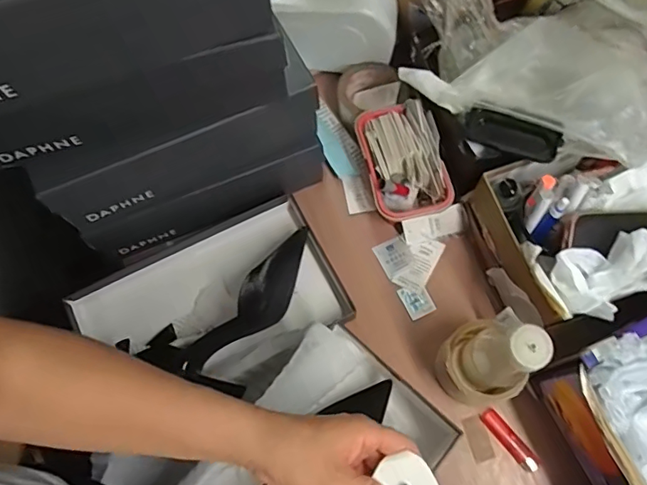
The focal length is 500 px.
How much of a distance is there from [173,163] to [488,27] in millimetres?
422

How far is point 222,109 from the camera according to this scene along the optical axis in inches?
20.14

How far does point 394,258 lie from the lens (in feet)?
2.148

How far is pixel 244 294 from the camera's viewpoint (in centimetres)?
56.7

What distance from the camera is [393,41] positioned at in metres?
0.701

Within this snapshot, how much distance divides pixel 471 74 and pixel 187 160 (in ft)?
1.133

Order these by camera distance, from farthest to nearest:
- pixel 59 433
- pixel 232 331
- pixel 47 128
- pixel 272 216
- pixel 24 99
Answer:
1. pixel 272 216
2. pixel 232 331
3. pixel 47 128
4. pixel 24 99
5. pixel 59 433

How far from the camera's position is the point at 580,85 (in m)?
0.527

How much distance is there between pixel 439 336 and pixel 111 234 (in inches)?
16.15

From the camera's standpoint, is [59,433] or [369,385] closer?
[59,433]

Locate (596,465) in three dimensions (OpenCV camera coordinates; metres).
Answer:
(0.278, 0.228, 0.487)

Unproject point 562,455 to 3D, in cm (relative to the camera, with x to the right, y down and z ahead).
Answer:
(28.0, 25.0, 56.4)

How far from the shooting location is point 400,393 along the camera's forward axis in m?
0.583

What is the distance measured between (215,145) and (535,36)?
390 millimetres

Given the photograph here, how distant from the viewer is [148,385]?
1.204ft

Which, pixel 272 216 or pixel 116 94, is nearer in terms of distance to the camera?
pixel 116 94

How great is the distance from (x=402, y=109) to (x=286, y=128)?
19.0 cm

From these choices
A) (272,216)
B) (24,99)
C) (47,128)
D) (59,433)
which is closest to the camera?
(59,433)

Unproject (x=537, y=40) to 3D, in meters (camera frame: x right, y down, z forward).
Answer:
(0.251, -0.237, 0.565)

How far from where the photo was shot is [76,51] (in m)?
0.393

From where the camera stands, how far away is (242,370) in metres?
0.572

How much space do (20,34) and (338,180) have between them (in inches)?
15.82

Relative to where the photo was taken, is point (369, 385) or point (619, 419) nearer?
point (619, 419)
